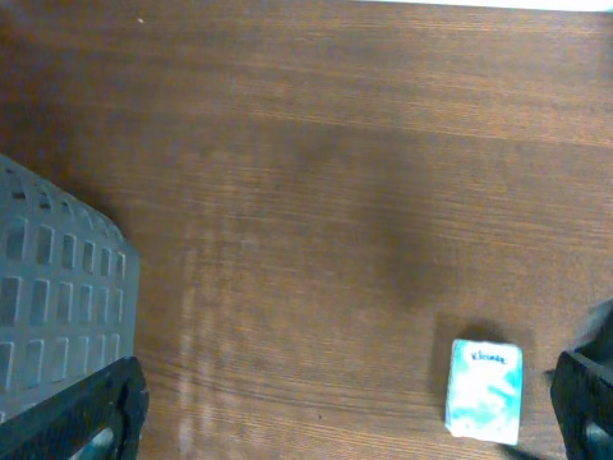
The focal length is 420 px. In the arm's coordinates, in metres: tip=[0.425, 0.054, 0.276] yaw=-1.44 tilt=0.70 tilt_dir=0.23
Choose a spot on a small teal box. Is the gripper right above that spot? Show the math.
Small teal box: pixel (483, 408)
Going straight down, the gripper lands at: (377, 345)
Offset right in the picture ≈ 0.084 m
Offset up in the picture ≈ -0.048 m
Picture right, in the arm's axes = (cos(yaw), sin(yaw)) = (cos(-1.44), sin(-1.44)) = (0.130, -0.991)
Picture up, in the arm's axes = (-sin(yaw), cos(yaw)) = (0.991, 0.130)
Move = offset right · picture right + offset up · picture up = 0.084 · (0.130, -0.991) + (-0.048) · (0.991, 0.130) = (-0.037, -0.089) m
New position = tip + move = (0.425, 0.054) + (-0.037, -0.089) = (0.388, -0.035) m
Length of the move = √((-0.037)² + (-0.089)²) = 0.096 m
Lined up (within 0.02 m)? 0.096 ≥ 0.02, so no
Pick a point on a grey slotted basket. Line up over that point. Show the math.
Grey slotted basket: pixel (40, 260)
Going straight down, the gripper lands at: (377, 345)
Offset right in the picture ≈ -0.209 m
Offset up in the picture ≈ 0.053 m
Picture right, in the arm's axes = (cos(yaw), sin(yaw)) = (cos(-1.44), sin(-1.44)) = (0.130, -0.991)
Picture up, in the arm's axes = (-sin(yaw), cos(yaw)) = (0.991, 0.130)
Move = offset right · picture right + offset up · picture up = -0.209 · (0.130, -0.991) + 0.053 · (0.991, 0.130) = (0.025, 0.214) m
New position = tip + move = (0.425, 0.054) + (0.025, 0.214) = (0.450, 0.268) m
Length of the move = √(0.025² + 0.214²) = 0.215 m
Lined up before the move (within 0.02 m)? 0.215 ≥ 0.02, so no
